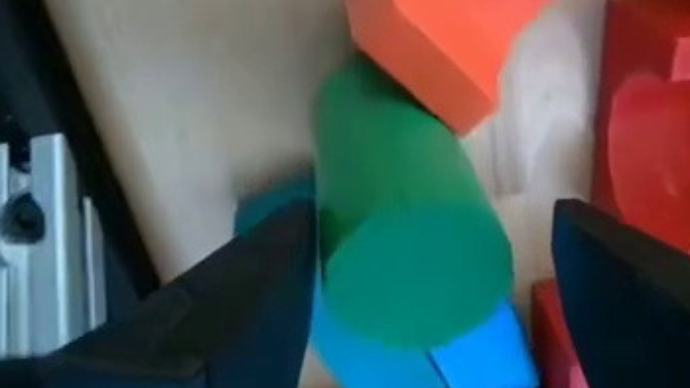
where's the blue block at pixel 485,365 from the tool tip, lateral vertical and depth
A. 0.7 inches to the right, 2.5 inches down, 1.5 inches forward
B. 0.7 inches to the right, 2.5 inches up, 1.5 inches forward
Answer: A.
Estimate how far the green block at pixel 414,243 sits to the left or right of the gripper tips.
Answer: 0.2 inches to the left
